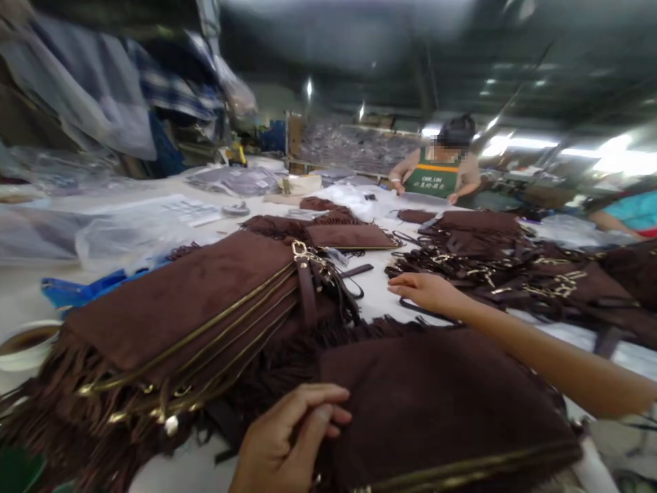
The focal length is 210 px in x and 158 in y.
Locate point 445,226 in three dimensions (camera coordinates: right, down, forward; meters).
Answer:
(0.502, -0.110, 0.883)

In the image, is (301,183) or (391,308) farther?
(301,183)

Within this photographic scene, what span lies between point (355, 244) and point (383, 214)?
504 mm

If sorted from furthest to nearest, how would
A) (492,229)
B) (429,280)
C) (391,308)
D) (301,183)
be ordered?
(301,183) > (492,229) > (391,308) > (429,280)

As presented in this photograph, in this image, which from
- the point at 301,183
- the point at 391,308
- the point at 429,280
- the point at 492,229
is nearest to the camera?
the point at 429,280

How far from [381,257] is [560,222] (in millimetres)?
1410

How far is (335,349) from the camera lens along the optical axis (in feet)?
1.067

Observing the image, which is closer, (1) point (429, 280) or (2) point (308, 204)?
(1) point (429, 280)

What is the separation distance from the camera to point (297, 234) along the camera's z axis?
0.719 m

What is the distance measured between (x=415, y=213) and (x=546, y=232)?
2.760 feet

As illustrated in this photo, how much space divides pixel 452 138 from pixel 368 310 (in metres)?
1.407

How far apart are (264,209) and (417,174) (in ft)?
3.673

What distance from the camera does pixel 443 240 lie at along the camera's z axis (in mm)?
807

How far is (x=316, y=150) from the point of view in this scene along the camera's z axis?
7.613 ft

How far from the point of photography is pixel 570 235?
1136 mm

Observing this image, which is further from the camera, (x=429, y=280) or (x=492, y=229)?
(x=492, y=229)

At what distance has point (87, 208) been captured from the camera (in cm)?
81.7

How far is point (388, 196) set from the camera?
1.161m

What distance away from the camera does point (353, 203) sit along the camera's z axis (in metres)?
0.967

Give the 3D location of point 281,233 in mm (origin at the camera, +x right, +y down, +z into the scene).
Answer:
(-154, -57, 728)

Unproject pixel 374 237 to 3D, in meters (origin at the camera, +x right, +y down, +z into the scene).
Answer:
(0.156, -0.040, 0.714)

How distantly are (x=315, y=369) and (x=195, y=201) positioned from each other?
3.306 feet

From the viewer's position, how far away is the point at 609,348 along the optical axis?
0.354 metres
